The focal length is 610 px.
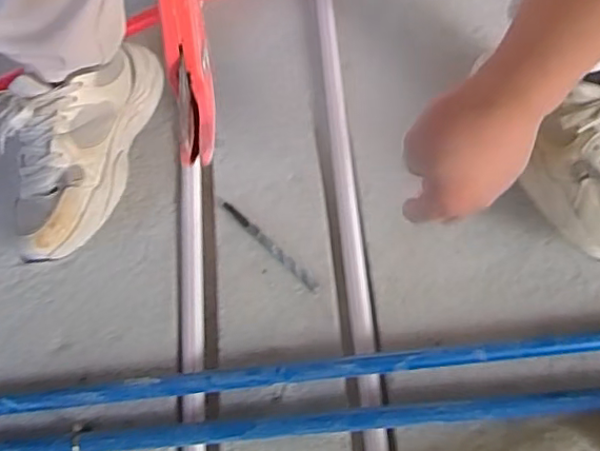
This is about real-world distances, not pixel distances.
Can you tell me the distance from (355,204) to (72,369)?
1.113ft

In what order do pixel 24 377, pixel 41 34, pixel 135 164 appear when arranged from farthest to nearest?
pixel 135 164 > pixel 24 377 > pixel 41 34

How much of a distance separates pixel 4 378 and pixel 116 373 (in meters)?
0.110

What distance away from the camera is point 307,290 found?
63.4 cm

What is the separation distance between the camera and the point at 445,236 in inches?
26.12

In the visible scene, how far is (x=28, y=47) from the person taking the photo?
1.807ft

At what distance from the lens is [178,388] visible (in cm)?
57.8

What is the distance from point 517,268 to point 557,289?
1.72 inches

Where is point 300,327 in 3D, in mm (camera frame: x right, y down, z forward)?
(1, 104, 624)

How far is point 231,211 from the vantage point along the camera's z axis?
0.676 meters

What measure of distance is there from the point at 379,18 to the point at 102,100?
1.261ft

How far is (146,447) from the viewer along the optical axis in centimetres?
55.6

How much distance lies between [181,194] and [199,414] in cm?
24.2

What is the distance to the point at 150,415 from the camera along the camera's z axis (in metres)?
0.592

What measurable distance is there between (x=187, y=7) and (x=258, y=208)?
35.1cm

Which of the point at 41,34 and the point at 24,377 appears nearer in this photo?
the point at 41,34

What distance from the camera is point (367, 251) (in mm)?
655

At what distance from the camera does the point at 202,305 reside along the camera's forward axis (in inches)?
25.11

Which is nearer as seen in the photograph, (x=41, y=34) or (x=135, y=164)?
(x=41, y=34)

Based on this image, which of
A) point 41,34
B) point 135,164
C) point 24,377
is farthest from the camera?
point 135,164

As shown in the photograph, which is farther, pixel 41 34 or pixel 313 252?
pixel 313 252

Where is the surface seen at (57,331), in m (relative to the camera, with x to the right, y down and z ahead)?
(-0.250, 0.109, 0.630)

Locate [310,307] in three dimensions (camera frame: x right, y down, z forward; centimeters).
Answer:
(1.0, 8.4, 63.3)
